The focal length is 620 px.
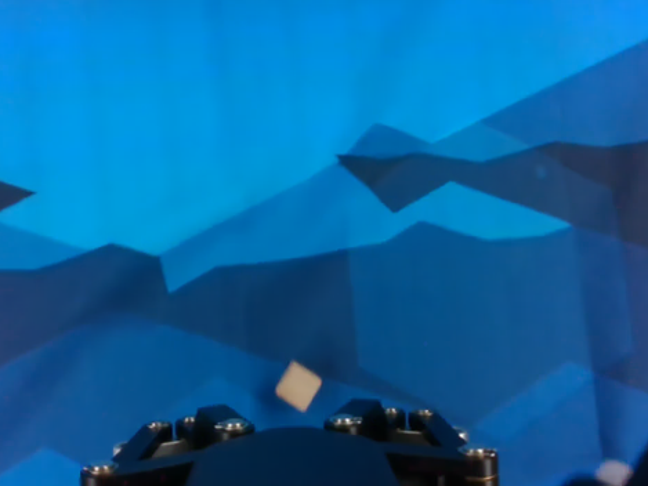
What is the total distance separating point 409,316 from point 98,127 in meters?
0.216

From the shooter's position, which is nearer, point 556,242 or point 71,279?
point 71,279

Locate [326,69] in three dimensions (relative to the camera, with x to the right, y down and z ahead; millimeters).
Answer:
(2, -105, 381)

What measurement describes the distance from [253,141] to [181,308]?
0.354 ft

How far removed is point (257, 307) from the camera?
14.43 inches

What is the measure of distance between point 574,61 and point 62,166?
0.318 m

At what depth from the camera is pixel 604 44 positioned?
1.323ft

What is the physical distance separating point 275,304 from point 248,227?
49 millimetres

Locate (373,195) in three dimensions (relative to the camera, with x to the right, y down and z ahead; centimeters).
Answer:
(3.0, -2.9, 38.0)

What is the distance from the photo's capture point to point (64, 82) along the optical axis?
0.362 meters

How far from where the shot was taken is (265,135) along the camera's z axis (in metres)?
0.374

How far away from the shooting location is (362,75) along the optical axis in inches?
15.11

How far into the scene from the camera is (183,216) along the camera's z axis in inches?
14.36

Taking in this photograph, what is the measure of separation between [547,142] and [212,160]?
0.207 m

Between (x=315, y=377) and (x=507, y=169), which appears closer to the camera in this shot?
(x=315, y=377)

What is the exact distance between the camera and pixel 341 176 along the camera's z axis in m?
0.378

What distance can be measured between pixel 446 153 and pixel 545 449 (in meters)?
0.188

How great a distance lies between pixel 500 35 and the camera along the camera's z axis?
0.396m

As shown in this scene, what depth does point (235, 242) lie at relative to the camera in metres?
0.367

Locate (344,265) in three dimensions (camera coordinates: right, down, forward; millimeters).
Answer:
(12, 14, 375)

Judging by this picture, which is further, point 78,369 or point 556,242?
point 556,242
